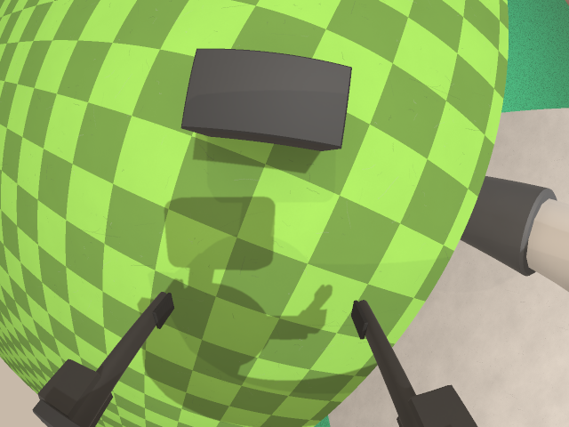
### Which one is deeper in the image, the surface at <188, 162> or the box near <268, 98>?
It's the surface at <188, 162>.

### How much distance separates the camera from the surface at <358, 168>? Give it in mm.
I'd say 129 millimeters.

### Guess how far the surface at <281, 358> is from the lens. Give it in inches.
The depth is 6 inches.

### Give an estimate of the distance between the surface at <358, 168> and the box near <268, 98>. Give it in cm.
Somewhere around 7 centimeters.

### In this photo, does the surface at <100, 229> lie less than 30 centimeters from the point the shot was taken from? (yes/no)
yes

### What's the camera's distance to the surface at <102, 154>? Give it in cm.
That's 12 centimeters.

